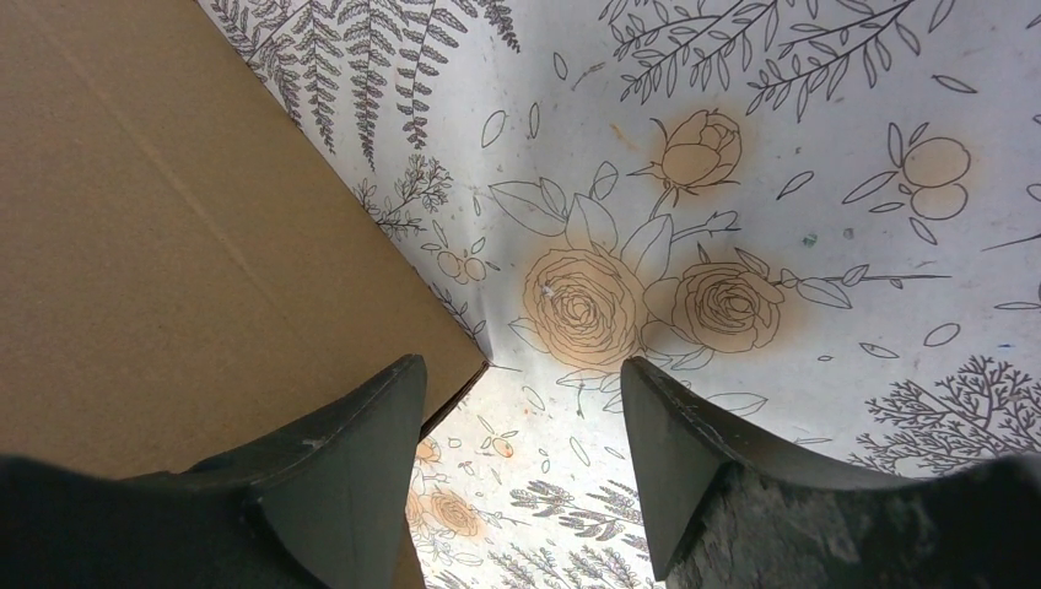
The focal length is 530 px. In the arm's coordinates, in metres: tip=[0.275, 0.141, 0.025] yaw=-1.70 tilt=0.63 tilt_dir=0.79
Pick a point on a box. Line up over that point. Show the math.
Box: pixel (215, 297)
Spot straight below the gripper: (558, 329)
Gap right in the picture ≈ -0.064 m
Gap up in the picture ≈ 0.026 m
Picture right, in the arm's axes = (cos(yaw), sin(yaw)) = (cos(-1.70), sin(-1.70)) = (-0.129, -0.992)
Picture up, in the arm's axes = (-sin(yaw), cos(yaw)) = (0.992, -0.129)
Move = gap right × picture right + gap up × picture up = -0.064 × (-0.129, -0.992) + 0.026 × (0.992, -0.129) = (0.034, 0.060) m
Goal = tip + move = (0.275, 0.141) + (0.034, 0.060) = (0.309, 0.201) m
Length of the move = √(0.034² + 0.060²) = 0.069 m
Lined up already (within 0.02 m)? 0.069 ≥ 0.02, so no
